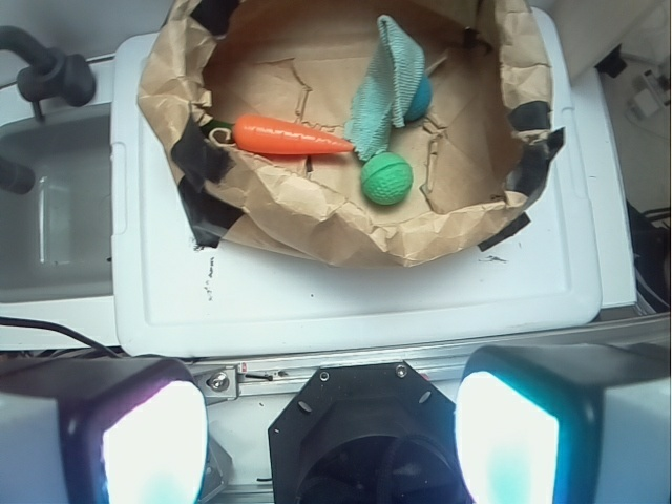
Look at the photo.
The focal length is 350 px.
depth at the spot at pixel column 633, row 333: 10.8 inches.
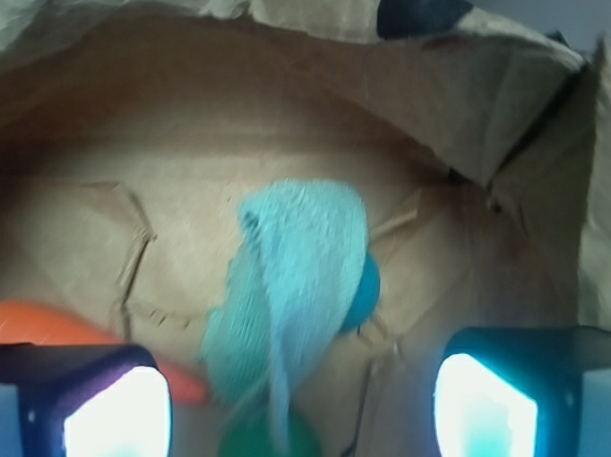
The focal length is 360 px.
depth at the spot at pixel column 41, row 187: 6.2 inches.
